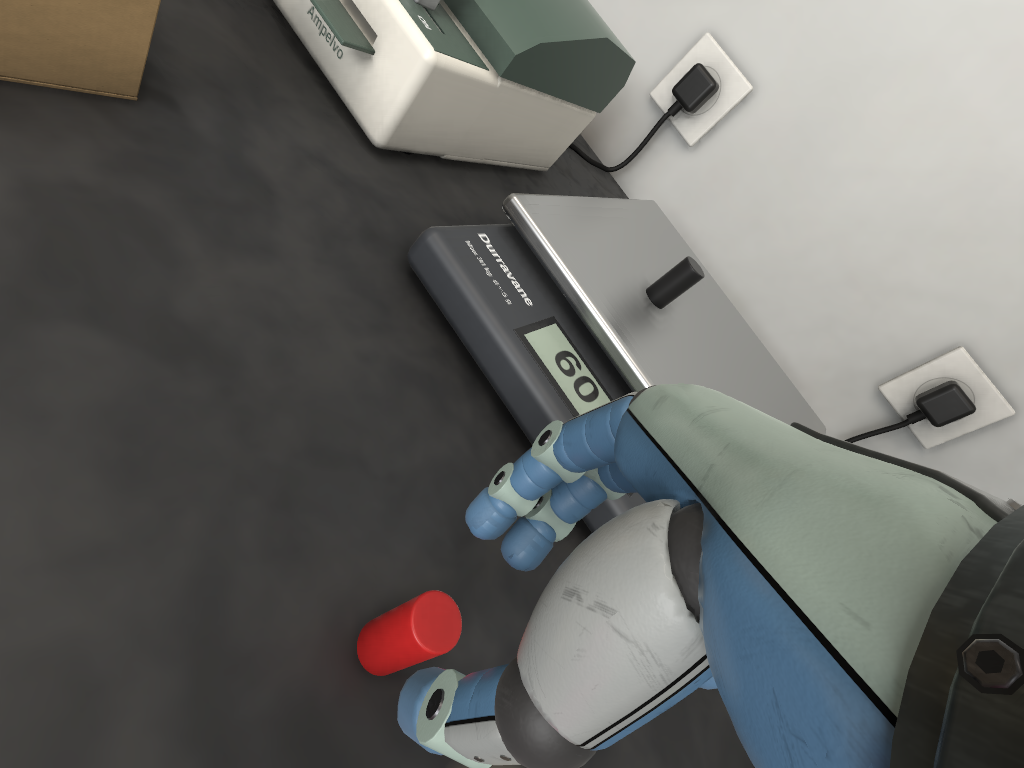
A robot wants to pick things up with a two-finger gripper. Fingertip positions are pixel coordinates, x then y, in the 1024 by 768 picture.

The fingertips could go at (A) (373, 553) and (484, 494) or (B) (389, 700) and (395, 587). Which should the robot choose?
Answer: B

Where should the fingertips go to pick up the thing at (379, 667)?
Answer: [[374, 581], [411, 705]]

